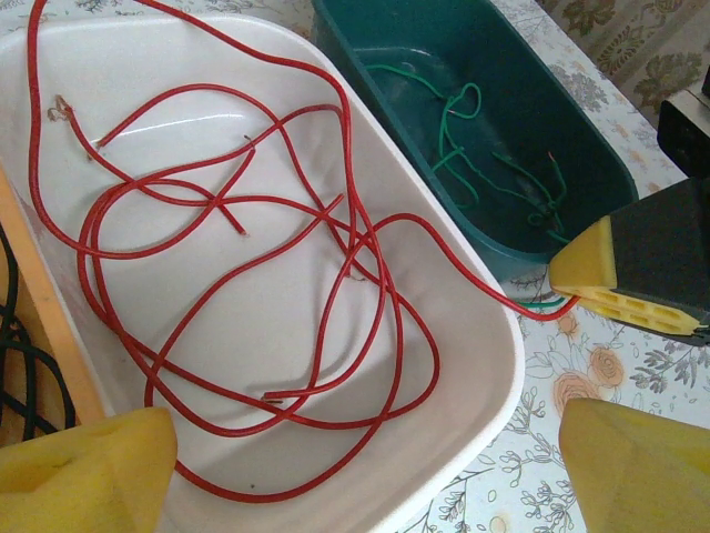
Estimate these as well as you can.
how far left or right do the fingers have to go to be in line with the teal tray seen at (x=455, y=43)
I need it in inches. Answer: 3.0 in right
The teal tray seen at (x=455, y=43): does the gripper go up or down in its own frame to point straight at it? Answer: up
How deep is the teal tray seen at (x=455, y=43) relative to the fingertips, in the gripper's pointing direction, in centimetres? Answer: approximately 33.1 cm
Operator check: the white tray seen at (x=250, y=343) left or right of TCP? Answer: left
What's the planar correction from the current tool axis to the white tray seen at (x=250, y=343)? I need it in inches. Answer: 2.2 in left, 2.1 in down
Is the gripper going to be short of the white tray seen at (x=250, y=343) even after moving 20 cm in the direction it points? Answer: no
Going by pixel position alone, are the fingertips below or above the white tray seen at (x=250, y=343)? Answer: below
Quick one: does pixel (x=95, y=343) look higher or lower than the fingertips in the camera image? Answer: higher
